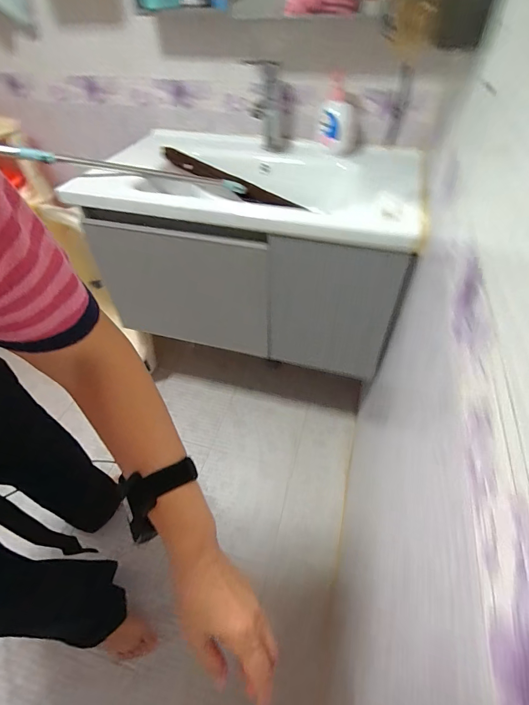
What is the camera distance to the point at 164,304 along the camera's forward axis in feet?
3.096

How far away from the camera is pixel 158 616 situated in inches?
36.08

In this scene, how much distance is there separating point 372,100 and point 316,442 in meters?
0.999

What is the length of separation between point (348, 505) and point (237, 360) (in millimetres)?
673

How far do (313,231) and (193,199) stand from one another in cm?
28.9

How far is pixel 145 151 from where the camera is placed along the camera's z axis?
982 millimetres

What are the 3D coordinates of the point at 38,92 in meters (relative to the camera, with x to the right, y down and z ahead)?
(-0.724, -0.832, 1.118)

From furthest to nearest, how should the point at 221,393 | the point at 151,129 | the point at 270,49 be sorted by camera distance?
the point at 221,393, the point at 151,129, the point at 270,49

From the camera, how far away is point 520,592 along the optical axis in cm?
17.6

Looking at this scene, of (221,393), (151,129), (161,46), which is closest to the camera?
(161,46)

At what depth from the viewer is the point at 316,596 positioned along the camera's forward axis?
975 millimetres

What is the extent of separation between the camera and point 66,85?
1.071 meters

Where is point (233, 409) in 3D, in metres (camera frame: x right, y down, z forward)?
(-0.118, 0.219, 1.340)

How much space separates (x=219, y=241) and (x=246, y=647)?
2.287ft

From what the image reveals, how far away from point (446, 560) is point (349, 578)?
264 millimetres

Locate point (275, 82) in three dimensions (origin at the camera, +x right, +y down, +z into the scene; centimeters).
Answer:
(2.8, -67.4, 87.3)

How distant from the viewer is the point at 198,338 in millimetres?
1004

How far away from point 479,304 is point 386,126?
0.793 metres

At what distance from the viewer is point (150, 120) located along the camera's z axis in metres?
1.085

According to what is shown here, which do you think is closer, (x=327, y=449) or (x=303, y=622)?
(x=303, y=622)

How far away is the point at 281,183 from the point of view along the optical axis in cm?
91.3

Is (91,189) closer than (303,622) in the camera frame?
Yes

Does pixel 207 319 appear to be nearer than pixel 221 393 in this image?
Yes
